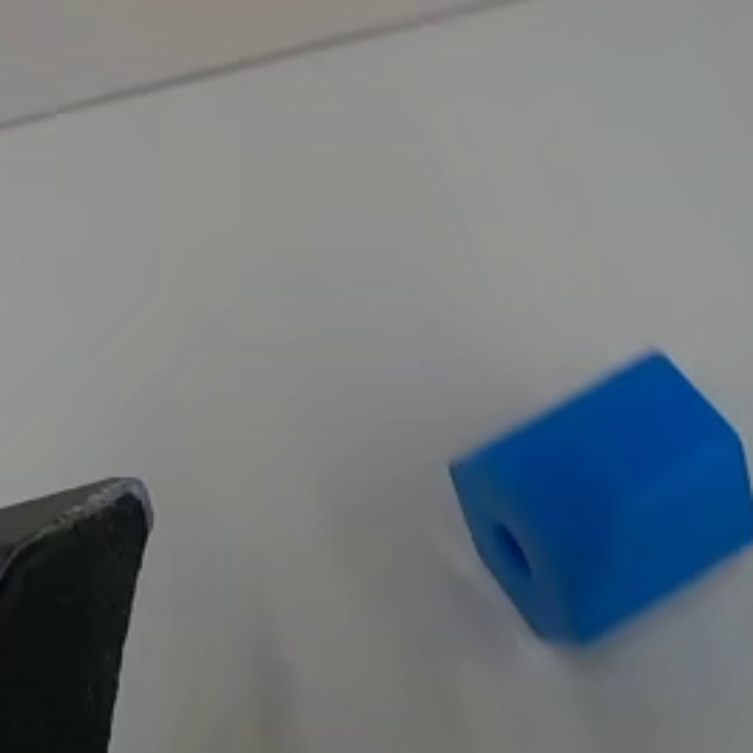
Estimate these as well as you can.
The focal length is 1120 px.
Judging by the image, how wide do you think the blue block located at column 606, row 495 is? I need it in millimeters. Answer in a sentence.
The blue block located at column 606, row 495 measures 36 mm across.
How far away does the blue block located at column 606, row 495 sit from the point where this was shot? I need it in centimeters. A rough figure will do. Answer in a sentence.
The blue block located at column 606, row 495 lies at roughly 13 cm from the camera.
